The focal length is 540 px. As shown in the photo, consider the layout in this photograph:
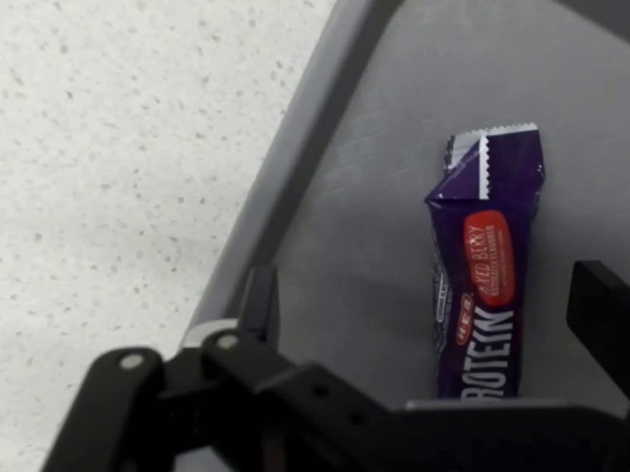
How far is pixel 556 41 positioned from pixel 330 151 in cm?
9.6

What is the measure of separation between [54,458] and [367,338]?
17.0 cm

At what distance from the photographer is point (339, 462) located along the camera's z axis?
7.8 cm

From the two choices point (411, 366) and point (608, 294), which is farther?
point (411, 366)

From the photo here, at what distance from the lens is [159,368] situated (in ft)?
0.35

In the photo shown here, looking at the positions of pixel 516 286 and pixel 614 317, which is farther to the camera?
pixel 516 286

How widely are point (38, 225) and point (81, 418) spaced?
0.515 feet

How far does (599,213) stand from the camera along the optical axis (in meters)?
0.23

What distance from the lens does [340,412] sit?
84 mm

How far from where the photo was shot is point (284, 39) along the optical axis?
0.673ft

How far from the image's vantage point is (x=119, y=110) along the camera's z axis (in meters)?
0.21

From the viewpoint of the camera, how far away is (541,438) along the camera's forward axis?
0.279 ft

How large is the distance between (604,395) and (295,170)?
0.18 m

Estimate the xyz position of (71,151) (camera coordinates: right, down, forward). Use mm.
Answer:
(-97, -34, 216)

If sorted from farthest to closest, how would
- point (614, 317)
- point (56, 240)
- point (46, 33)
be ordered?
point (56, 240) > point (46, 33) > point (614, 317)

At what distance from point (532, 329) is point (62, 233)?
0.676 ft

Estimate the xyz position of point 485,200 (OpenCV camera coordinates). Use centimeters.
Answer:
(6.2, -1.3, 19.7)

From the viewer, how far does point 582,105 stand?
0.695 feet

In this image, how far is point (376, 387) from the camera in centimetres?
24.8

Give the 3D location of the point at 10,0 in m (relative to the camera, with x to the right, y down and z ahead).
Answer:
(-0.112, -0.087, 0.199)

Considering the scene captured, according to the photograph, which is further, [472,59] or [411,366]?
[411,366]

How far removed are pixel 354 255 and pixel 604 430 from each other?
0.482 ft

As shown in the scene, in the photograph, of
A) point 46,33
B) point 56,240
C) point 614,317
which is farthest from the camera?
point 56,240
